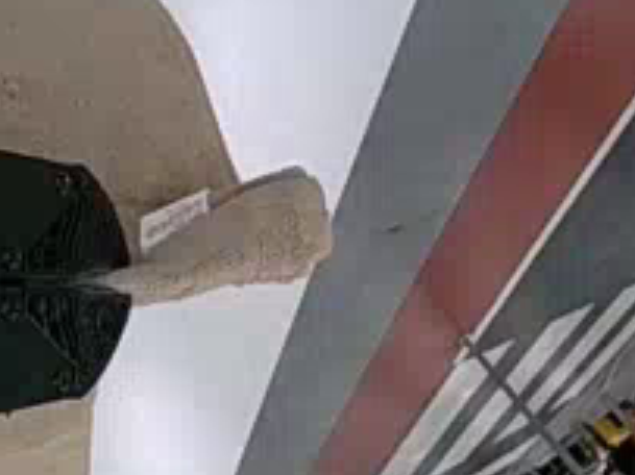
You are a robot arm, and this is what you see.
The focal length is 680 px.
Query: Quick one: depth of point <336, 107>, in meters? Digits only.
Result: 0.51
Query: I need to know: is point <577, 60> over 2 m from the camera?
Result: yes
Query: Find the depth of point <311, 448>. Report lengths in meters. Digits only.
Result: 3.62
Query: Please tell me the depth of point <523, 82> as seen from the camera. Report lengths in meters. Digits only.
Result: 2.36
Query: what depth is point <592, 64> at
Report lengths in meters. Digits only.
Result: 2.53
